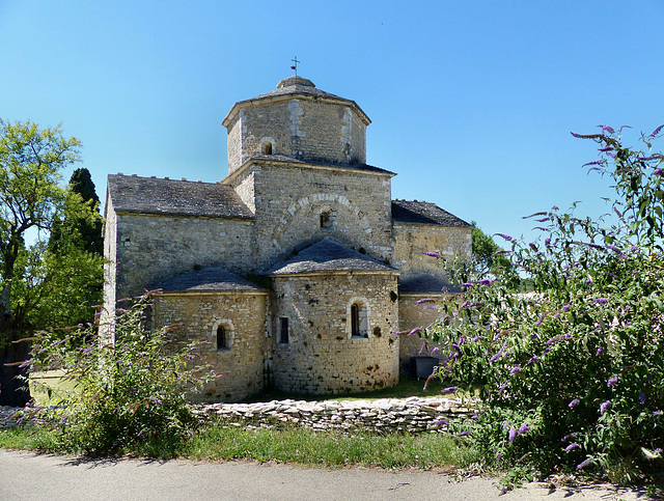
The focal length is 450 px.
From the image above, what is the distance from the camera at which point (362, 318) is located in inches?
527

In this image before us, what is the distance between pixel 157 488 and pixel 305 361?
735 centimetres

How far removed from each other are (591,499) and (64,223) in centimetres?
1357

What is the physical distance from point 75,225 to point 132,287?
2.85 m

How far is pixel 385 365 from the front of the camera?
1343cm

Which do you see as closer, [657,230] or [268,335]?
[657,230]

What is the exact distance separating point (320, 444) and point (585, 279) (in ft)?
14.6

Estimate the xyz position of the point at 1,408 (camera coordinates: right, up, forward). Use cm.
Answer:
(-779, -372, 1062)

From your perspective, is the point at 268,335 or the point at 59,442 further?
the point at 268,335

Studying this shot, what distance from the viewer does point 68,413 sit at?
7.62m

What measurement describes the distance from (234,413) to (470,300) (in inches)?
192

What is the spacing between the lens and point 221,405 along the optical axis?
8773 mm

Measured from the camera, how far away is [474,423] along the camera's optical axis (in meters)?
6.11

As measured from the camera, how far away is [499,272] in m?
6.32

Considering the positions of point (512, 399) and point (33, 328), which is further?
point (33, 328)

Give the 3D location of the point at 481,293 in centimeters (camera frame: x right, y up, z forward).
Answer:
(211, -60, 632)

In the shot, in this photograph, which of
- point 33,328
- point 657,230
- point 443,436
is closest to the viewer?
point 657,230

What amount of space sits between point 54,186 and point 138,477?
9311mm

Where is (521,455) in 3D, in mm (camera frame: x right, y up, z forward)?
(2428, -2635, 5773)

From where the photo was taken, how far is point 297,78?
56.5 ft

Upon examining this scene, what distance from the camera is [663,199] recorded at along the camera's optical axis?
16.6ft

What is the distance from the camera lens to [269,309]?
13750 mm

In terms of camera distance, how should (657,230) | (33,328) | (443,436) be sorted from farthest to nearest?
(33,328) → (443,436) → (657,230)
